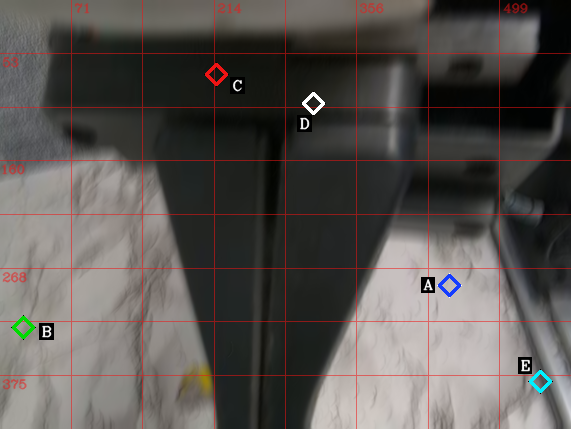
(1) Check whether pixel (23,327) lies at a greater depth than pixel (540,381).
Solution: yes
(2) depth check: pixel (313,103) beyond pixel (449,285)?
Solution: no
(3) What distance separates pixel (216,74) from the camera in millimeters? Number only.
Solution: 89
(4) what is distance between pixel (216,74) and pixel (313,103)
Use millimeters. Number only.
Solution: 18
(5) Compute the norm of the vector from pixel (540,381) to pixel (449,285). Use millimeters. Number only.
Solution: 96
